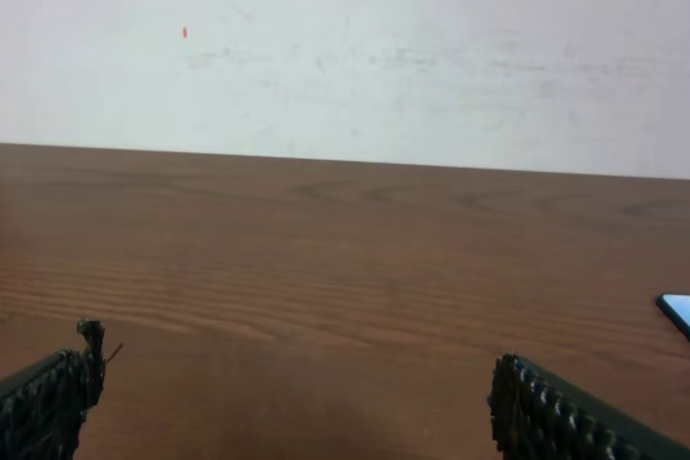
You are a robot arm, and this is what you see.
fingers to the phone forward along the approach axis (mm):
212
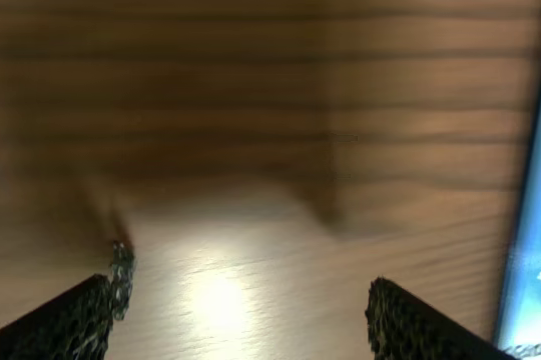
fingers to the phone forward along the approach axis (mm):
33
